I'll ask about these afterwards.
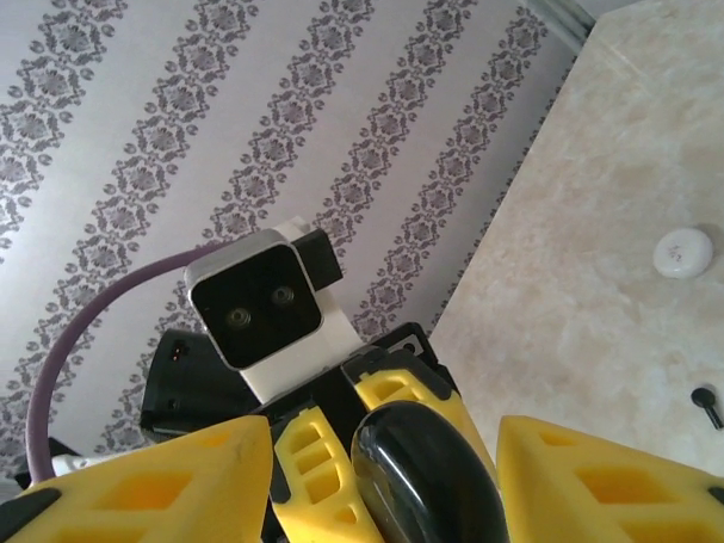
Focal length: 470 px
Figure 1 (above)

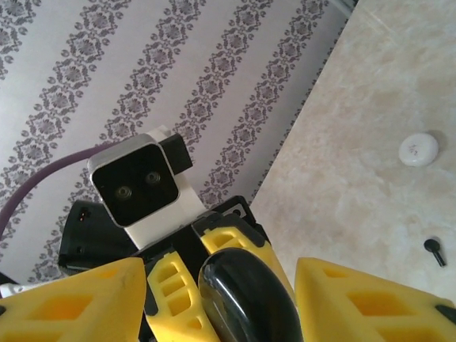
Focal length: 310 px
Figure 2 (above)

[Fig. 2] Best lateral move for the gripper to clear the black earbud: left.
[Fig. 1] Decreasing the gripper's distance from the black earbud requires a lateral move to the right.
